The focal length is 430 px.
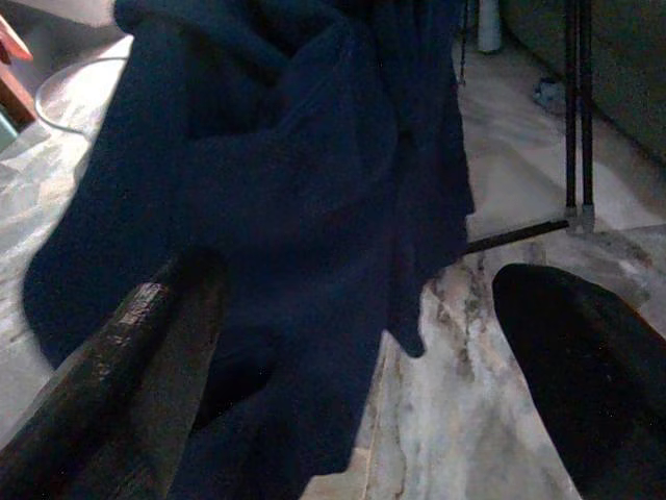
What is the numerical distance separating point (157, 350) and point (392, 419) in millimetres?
755

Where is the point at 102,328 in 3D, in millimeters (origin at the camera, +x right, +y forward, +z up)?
(-37, 65, -12)

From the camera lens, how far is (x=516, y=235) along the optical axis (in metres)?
0.90

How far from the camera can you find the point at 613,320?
68mm

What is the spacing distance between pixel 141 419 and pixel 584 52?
0.90 m

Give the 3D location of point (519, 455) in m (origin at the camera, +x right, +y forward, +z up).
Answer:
(0.290, 0.677, -0.333)

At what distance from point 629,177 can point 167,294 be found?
1.18 meters

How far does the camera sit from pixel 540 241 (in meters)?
0.92

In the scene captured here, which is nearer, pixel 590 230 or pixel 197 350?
pixel 197 350

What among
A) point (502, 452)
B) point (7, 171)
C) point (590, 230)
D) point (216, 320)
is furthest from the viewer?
point (7, 171)

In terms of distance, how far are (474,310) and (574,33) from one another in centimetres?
53.3

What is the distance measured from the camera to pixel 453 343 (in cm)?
82.2

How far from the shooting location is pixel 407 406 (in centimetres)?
76.0

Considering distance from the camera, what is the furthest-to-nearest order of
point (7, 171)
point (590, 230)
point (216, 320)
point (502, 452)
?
point (7, 171) > point (590, 230) > point (502, 452) > point (216, 320)

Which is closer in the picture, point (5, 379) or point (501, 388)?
point (501, 388)

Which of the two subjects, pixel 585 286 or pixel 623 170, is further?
pixel 623 170

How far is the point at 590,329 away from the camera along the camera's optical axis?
0.07m

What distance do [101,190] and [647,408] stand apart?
109mm

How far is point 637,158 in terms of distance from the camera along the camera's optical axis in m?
1.02

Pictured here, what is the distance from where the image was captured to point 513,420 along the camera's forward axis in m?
0.71

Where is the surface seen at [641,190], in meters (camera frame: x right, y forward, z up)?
(0.690, 0.964, 0.133)

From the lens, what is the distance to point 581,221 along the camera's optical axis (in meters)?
0.88

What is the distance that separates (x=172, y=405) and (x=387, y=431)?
0.74 m
